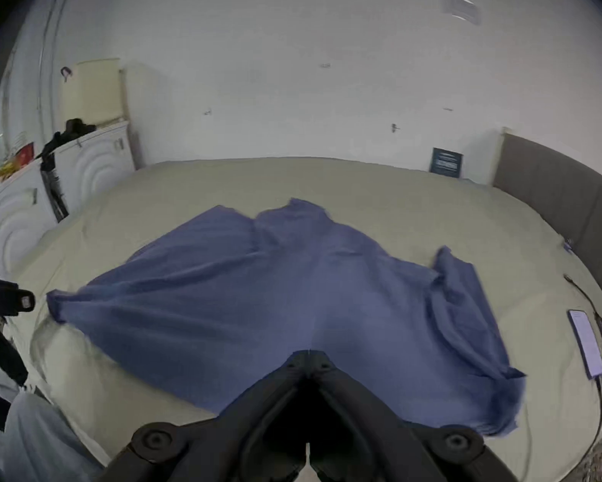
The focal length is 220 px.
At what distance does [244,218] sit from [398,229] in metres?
0.322

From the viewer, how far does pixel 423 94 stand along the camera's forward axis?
2.559ft

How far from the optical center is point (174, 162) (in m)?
1.110

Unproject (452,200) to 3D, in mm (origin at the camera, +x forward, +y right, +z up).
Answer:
(572, 473, 135)

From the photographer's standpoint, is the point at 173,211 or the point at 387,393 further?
the point at 173,211

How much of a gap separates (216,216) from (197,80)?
1040 mm

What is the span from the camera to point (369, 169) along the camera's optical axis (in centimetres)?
82.9

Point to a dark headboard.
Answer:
(581, 210)

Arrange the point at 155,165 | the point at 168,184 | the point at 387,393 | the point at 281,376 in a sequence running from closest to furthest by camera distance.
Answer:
the point at 281,376, the point at 387,393, the point at 168,184, the point at 155,165

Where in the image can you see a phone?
(585,343)

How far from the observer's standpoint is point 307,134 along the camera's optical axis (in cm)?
101.5

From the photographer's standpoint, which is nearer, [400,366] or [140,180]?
[400,366]

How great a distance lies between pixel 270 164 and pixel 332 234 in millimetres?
614

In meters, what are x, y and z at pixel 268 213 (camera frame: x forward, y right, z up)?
(0.461, -0.070, 0.059)

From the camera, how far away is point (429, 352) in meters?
0.200

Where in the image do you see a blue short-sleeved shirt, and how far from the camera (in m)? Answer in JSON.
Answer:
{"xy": [261, 299], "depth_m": 0.278}

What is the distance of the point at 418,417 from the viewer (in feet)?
0.470

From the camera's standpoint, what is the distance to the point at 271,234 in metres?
0.390

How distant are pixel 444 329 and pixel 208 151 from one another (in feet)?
4.427

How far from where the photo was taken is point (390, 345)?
0.215m
